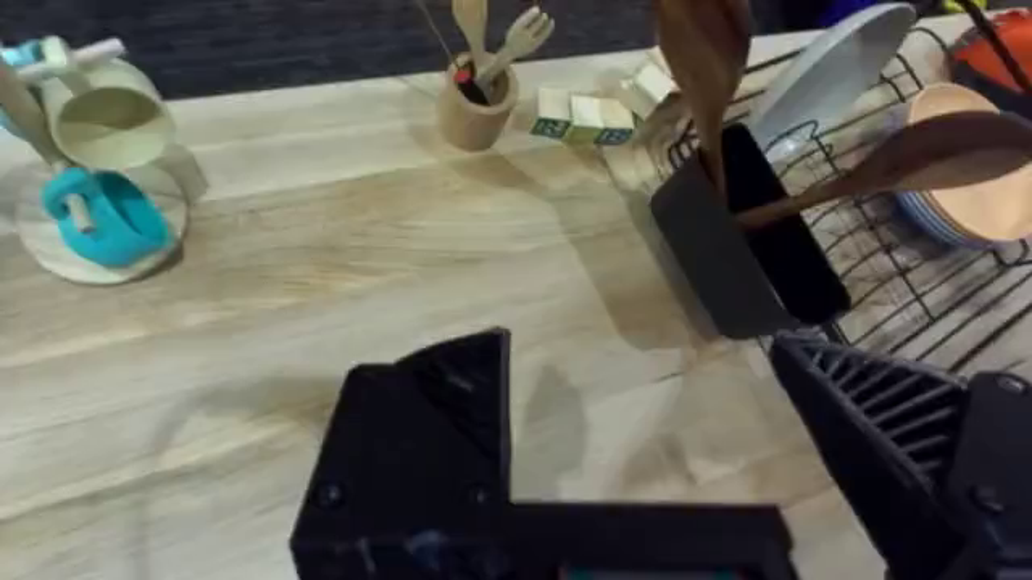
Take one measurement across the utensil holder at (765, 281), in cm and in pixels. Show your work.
Physical size ≈ 14.0 cm
Edge pixels: (690, 160), (792, 328)
Size in the image = sqrt((792 - 690)^2 + (328 - 160)^2) = 197 px
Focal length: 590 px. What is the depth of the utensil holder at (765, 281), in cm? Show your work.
Distance from the camera = focal length * physical size / size in the image = 590 * 14.0 / 197 = 41.9 cm
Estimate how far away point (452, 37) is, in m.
1.585
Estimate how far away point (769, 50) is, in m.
0.649
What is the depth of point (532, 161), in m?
0.529
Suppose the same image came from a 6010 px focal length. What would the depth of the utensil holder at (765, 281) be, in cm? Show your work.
Distance from the camera = focal length * physical size / size in the image = 6010 * 14.0 / 197 = 427.1 cm
